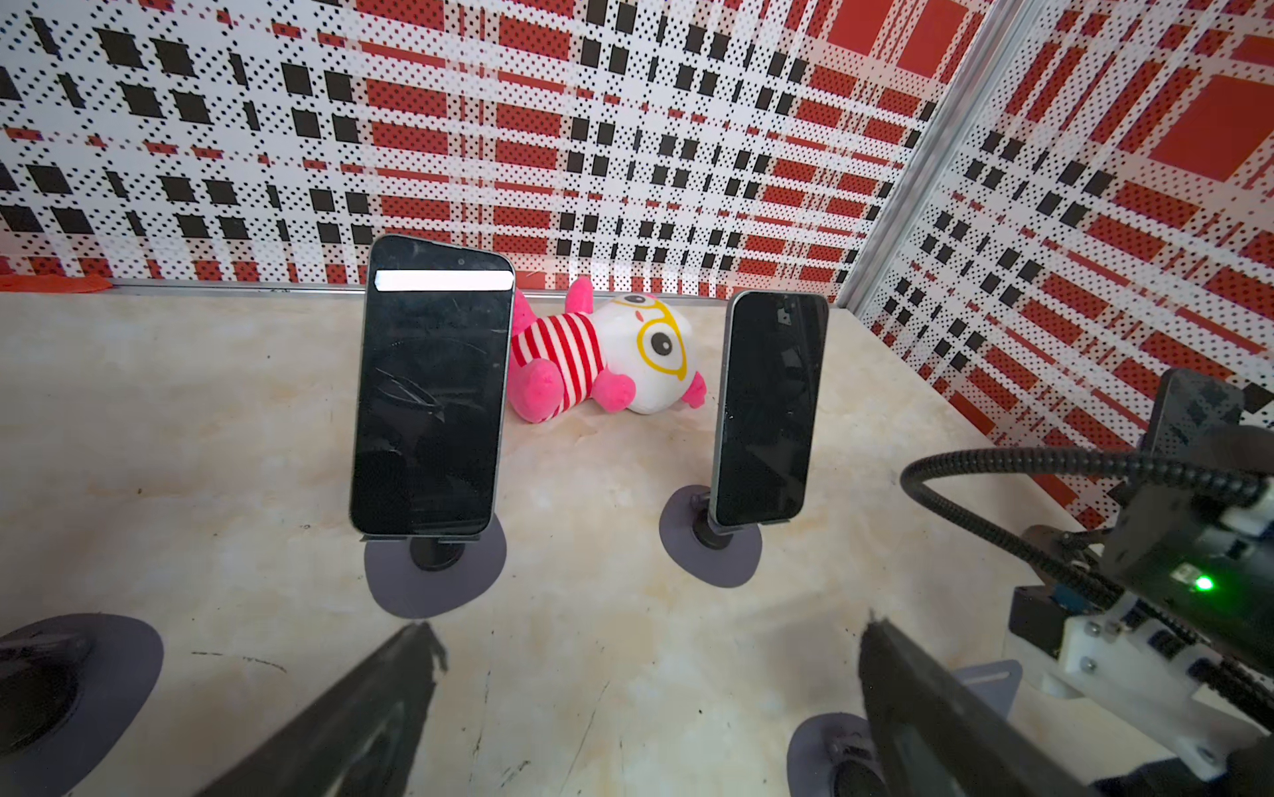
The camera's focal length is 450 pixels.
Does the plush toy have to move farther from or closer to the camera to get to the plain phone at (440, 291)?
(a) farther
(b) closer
b
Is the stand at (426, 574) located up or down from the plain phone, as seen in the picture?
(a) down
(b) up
a
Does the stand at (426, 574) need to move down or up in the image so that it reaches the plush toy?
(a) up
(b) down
a
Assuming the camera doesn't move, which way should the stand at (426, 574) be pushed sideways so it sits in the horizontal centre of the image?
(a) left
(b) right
b
